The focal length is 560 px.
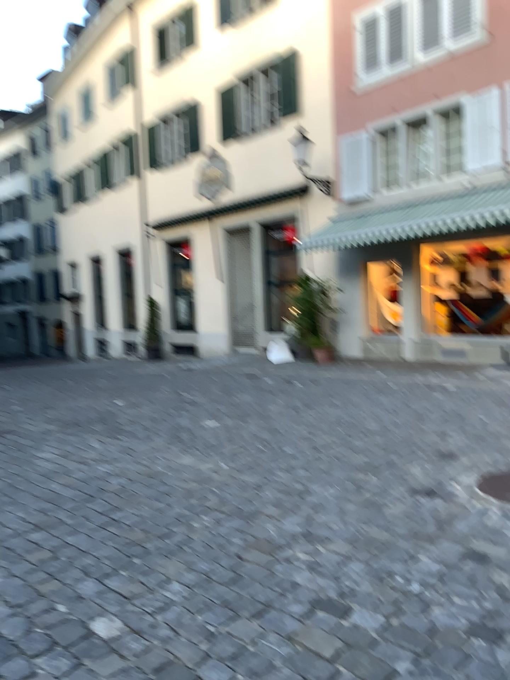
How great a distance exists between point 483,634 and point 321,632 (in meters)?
0.62

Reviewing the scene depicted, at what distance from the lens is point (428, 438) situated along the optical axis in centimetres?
495

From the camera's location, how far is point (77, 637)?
85.7 inches

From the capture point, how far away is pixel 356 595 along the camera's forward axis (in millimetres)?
2451

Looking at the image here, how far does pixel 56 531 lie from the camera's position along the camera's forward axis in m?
3.18

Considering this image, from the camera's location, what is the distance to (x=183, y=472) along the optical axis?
14.0ft

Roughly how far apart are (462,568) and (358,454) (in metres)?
1.94

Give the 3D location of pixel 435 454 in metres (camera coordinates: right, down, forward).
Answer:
(1.45, 0.97, 4.51)

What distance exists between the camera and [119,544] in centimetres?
299

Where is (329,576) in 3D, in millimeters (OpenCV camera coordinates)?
(350, 1131, 2619)

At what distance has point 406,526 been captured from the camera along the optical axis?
3.20 metres

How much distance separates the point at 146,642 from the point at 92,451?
2922 millimetres

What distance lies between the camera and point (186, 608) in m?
2.36

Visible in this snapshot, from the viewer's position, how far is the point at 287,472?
4.23 meters

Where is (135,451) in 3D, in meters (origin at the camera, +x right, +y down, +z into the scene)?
(-1.02, 1.03, 4.88)
